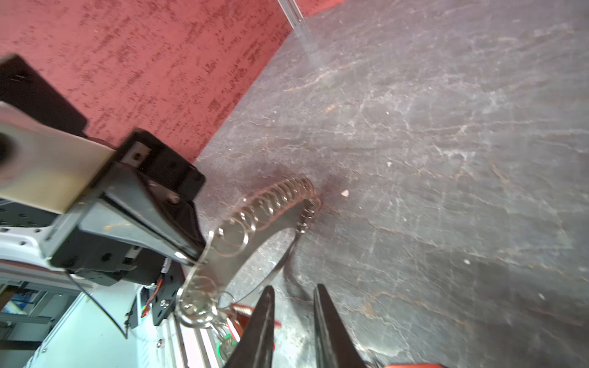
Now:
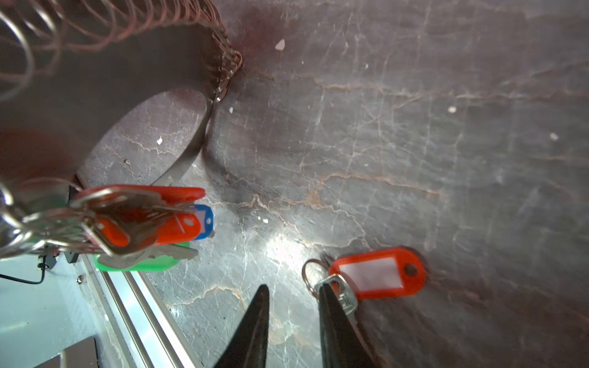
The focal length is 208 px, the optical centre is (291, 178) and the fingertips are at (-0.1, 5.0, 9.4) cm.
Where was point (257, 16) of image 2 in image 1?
[330, 172]
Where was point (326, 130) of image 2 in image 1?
[377, 257]
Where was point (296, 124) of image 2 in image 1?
[355, 248]
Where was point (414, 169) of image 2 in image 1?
[444, 301]
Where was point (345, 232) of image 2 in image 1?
[393, 343]
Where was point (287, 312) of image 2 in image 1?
out of view
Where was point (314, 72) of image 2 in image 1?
[368, 216]
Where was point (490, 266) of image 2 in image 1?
out of view
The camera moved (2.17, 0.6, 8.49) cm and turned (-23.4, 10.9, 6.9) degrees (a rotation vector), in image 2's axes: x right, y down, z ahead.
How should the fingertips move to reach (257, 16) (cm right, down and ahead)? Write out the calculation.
Match in image 1: (330, 172)
Lens distortion: small, but non-square pixels can throw off triangulation
Estimated depth ~ 17.9 cm
Right of the camera ~ -2.9 cm
Down from the camera ~ -13.1 cm
Offset = (right, down, depth) - fingertips = (-2.9, -13.1, 17.9) - (-0.1, 5.0, 9.4) = (-2.8, -18.1, 8.5) cm
Between the fingers? no
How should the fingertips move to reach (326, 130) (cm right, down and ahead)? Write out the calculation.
Match in image 1: (377, 257)
Lens distortion: small, but non-square pixels can throw off triangulation
Estimated depth ~ 13.6 cm
Right of the camera ~ 2.3 cm
Down from the camera ~ -2.9 cm
Offset = (right, down, depth) - fingertips = (2.3, -2.9, 13.6) - (-0.1, 5.0, 9.4) = (2.4, -7.9, 4.2) cm
Between the fingers? no
